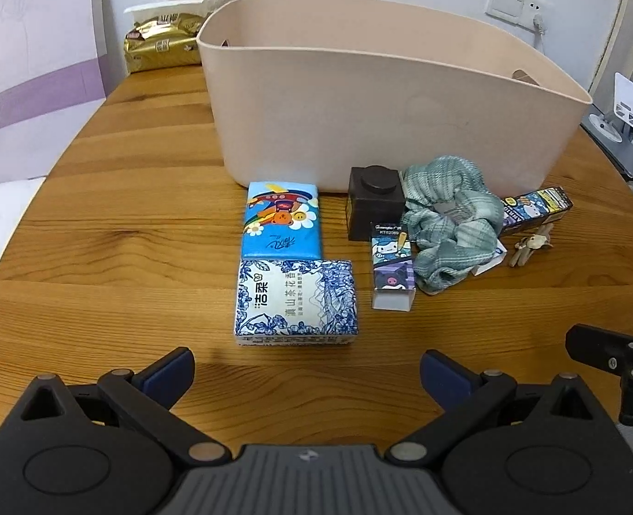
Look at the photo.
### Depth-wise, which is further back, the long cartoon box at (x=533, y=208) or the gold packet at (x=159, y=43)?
It's the gold packet.

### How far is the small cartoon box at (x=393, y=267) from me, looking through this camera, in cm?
It's 19.1 centimetres away.

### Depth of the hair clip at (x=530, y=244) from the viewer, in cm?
The hair clip at (x=530, y=244) sits about 21.8 centimetres away.

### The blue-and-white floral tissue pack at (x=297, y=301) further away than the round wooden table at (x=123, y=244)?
Nope

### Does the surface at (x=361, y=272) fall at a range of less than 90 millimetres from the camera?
Nope

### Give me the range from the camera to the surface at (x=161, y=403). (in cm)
It's roughly 10.4 centimetres from the lens.

